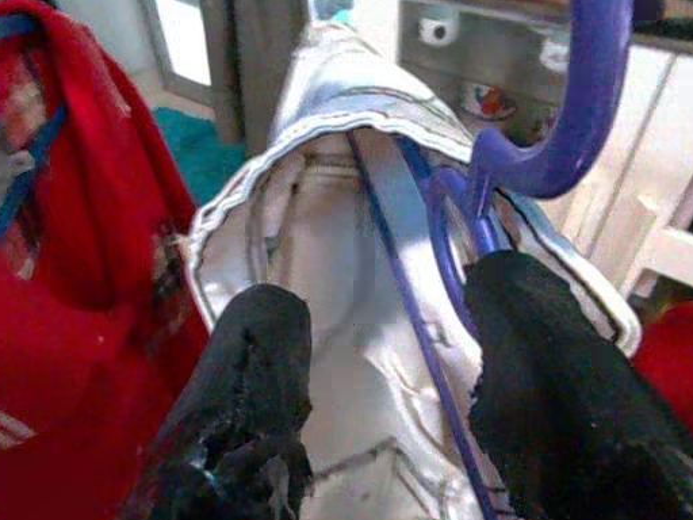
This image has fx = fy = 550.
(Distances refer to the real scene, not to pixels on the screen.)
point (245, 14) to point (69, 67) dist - 79.7 cm
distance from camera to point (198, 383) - 7.1 cm
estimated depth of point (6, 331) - 19.6 cm
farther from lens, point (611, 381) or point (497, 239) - point (497, 239)
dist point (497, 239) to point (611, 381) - 5.7 cm
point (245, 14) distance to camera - 100.8 cm
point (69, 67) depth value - 29.5 cm
